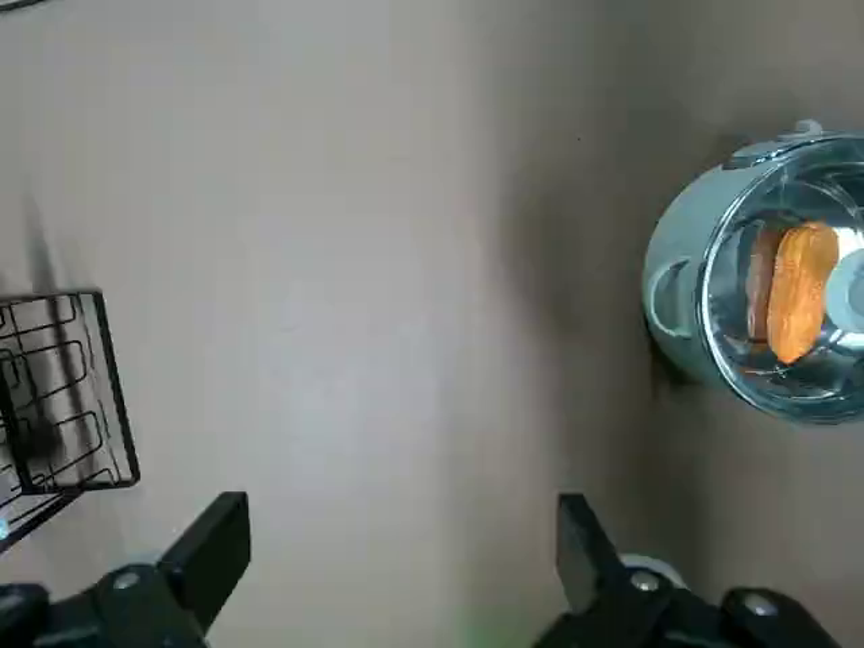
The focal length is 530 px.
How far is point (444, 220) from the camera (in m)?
0.559
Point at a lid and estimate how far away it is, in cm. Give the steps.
Position in the image: (780, 286)
Edge pixels: (780, 139), (780, 415)
Apparent size = 415 − 139 = 276 px
Actual size ≈ 24.6 cm
Distance from the camera = focal length × actual size ÷ apparent size = 530 × 24.6 ÷ 276 = 47.2 cm
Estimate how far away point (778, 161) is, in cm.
42.6
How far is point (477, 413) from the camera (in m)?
0.600
